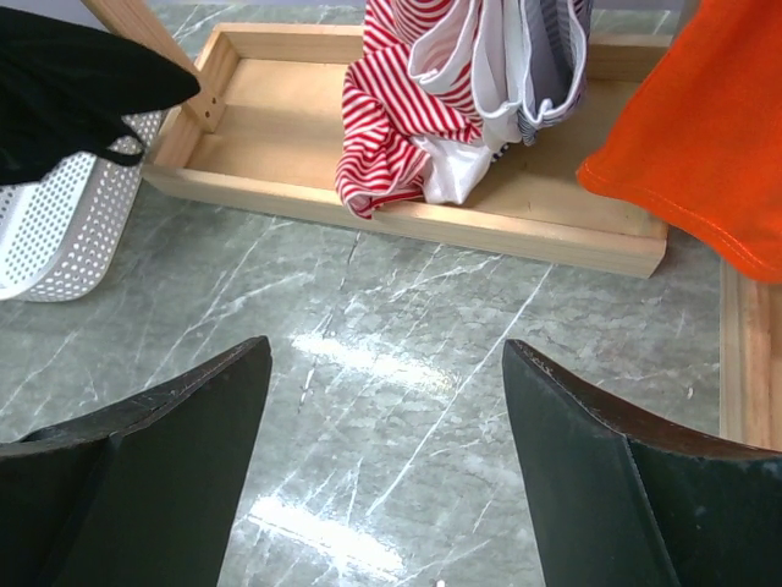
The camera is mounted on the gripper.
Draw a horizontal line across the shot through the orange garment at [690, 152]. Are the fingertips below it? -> yes
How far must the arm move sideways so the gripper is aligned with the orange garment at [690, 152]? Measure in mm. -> 166 to the right
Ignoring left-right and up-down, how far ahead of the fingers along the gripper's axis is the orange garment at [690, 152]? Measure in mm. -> 150
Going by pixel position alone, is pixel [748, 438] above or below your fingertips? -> below
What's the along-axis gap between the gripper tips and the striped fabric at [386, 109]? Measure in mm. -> 342
